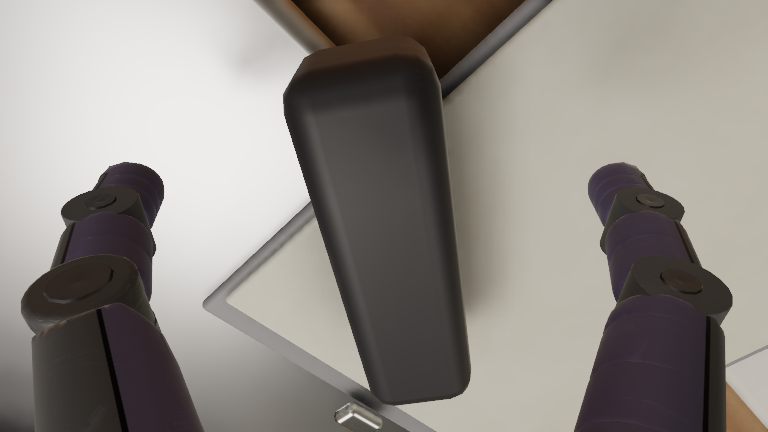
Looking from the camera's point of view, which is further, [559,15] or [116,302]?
[559,15]

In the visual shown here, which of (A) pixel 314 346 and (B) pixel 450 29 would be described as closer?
(B) pixel 450 29

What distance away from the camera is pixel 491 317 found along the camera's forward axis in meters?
0.24

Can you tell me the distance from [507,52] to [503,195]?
63 millimetres

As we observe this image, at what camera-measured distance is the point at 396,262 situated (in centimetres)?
15.5

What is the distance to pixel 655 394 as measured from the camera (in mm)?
63

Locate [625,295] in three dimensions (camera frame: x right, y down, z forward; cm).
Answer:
(5.0, 1.6, 9.0)

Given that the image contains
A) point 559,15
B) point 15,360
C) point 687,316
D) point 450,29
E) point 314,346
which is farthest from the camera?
point 15,360

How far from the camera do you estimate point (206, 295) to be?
24.7cm

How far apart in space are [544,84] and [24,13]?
0.665 feet

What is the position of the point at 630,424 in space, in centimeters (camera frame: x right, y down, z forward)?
(3.4, 2.9, 6.0)

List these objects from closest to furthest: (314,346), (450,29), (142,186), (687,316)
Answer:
(687,316)
(142,186)
(450,29)
(314,346)

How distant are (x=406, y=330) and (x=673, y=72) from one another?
14.6 centimetres

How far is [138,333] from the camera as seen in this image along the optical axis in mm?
74

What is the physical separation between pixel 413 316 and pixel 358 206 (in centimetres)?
5.4

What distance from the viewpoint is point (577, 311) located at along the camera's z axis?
239mm

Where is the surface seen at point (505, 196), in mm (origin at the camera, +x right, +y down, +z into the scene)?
(56, -9, 199)

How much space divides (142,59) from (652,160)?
0.22m

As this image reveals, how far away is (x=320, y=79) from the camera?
12.5 cm

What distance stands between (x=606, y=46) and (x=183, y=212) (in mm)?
202

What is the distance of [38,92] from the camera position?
7.15 inches

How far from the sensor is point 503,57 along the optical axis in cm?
16.6

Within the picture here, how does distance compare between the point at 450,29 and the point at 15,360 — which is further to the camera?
the point at 15,360
